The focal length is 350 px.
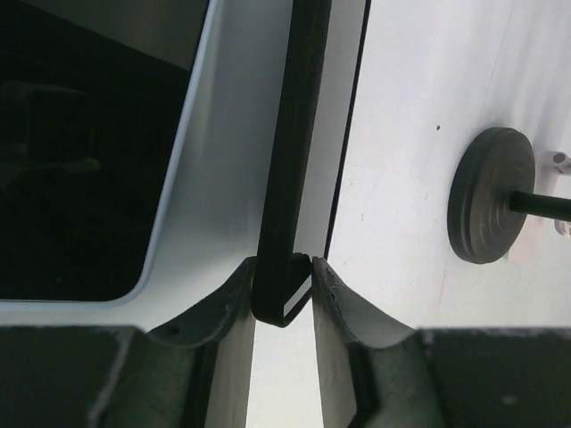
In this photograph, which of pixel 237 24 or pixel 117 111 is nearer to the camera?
pixel 117 111

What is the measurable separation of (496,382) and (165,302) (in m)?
0.13

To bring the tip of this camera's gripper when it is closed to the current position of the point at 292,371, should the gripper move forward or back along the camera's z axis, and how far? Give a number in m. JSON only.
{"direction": "forward", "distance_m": 0.046}

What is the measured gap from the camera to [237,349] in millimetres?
83

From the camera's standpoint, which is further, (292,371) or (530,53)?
(530,53)

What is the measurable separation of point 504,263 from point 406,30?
0.26 m

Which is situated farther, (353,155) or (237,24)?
(353,155)

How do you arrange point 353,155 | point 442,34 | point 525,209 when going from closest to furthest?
point 353,155 < point 442,34 < point 525,209

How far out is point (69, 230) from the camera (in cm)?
10.6

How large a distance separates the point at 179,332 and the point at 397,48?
0.604ft

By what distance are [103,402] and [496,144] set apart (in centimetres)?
28.6

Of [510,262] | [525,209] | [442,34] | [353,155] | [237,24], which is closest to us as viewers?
[237,24]

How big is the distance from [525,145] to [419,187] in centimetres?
11.5

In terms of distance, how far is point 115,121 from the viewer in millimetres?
107

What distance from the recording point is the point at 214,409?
0.218 feet

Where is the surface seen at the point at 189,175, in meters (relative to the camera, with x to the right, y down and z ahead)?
(-0.038, -0.016, 0.135)

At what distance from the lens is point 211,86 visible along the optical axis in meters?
0.13

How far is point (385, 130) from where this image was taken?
7.79 inches

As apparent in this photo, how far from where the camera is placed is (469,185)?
247mm

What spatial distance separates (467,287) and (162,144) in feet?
0.95

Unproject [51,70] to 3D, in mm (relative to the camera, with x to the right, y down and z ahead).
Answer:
(-65, -40, 95)

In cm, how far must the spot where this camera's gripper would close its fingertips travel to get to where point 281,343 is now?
6.2

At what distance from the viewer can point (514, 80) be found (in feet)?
0.91

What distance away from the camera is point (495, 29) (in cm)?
24.4

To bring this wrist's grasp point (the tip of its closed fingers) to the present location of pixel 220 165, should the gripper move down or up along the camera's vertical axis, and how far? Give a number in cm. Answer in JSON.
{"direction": "up", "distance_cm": 3.9}

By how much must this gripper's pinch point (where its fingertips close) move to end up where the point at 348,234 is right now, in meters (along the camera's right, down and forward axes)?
(0.036, -0.007, 0.049)

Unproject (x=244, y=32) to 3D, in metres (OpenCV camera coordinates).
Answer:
(-0.017, -0.072, 0.136)
